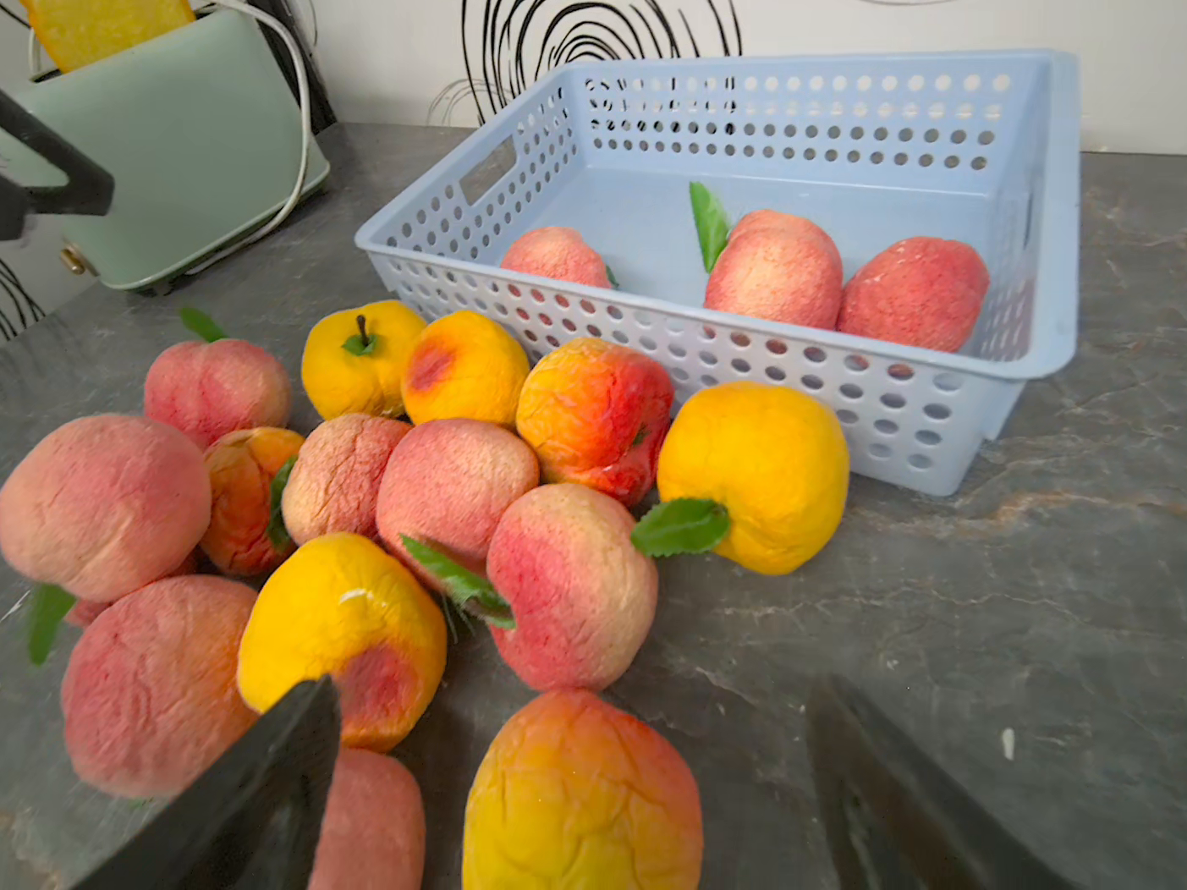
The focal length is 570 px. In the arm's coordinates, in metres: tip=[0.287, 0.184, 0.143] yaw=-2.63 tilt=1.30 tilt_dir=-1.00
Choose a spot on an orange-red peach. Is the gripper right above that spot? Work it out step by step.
Orange-red peach: pixel (583, 799)
Spot straight below the gripper: (639, 817)
Error right in the image ≈ -0.013 m
Error up in the image ≈ 0.003 m
Image right, in the arm's axes = (cos(yaw), sin(yaw)) = (cos(-2.63), sin(-2.63)) = (-0.872, -0.490)
Image up, in the arm's axes = (-sin(yaw), cos(yaw)) = (0.490, -0.872)
Move = error right × image right + error up × image up = -0.013 × (-0.872, -0.490) + 0.003 × (0.490, -0.872) = (0.013, 0.004) m
Goal = tip + move = (0.287, 0.184) + (0.013, 0.004) = (0.300, 0.188) m
Length of the move = √(0.013² + 0.004²) = 0.014 m
Lined up (within 0.02 m)? 0.014 < 0.02, so yes
